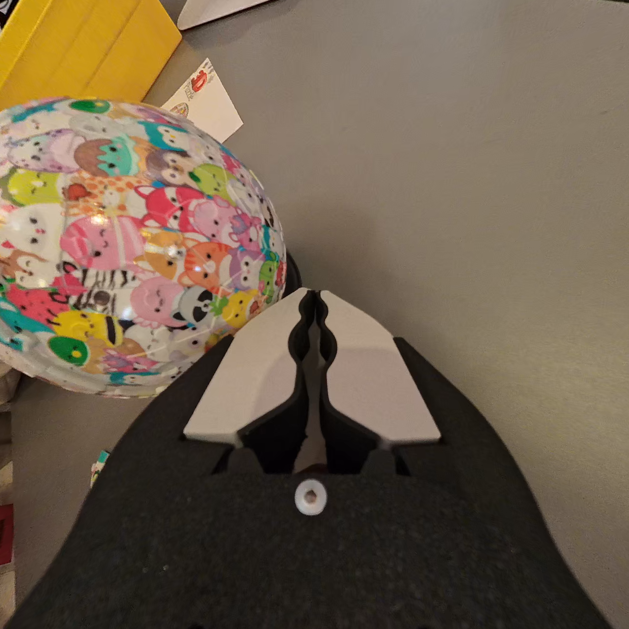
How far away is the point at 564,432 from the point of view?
0.104 m

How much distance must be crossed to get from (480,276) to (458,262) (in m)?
0.013

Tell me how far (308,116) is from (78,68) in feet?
0.995

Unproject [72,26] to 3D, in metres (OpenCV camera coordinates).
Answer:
(-0.257, -0.306, 0.280)

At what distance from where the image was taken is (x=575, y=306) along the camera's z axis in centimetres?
11.2

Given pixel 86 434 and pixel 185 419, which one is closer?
pixel 185 419

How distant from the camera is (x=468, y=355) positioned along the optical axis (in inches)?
4.92

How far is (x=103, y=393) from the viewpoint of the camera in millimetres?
102

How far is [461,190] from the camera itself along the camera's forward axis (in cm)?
14.5

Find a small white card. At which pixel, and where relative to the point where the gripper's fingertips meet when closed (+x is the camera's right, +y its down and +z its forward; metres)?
(210, 102), offset (-0.111, -0.217, 0.140)

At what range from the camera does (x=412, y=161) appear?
0.534ft

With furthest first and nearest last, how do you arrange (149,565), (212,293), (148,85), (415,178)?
(148,85) → (415,178) → (212,293) → (149,565)

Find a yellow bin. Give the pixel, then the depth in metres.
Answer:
(78,50), 0.293 metres

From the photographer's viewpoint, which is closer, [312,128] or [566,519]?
[566,519]

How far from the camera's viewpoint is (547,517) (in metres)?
0.101

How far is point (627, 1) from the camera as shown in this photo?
0.435ft

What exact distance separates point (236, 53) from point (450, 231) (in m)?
0.319

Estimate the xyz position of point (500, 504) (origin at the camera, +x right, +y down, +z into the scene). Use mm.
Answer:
(37, 37, 52)

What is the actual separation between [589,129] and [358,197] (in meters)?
0.113
